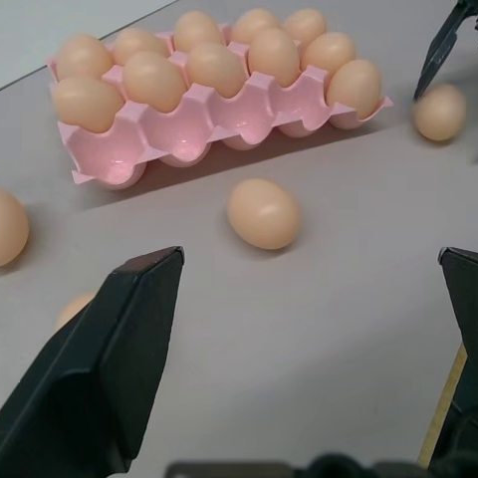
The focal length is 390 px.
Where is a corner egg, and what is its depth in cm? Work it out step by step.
Location: (273, 55)
Endpoints: (251, 44), (299, 66)
Apparent size = √((299 − 251)² + (66 − 44)²) = 53 px
Physical size ≈ 3.8 cm
Depth = focal length × physical size / apparent size = 390 × 3.8 / 53 = 28.0 cm
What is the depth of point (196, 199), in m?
0.253
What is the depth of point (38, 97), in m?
0.298
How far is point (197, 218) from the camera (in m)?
0.245
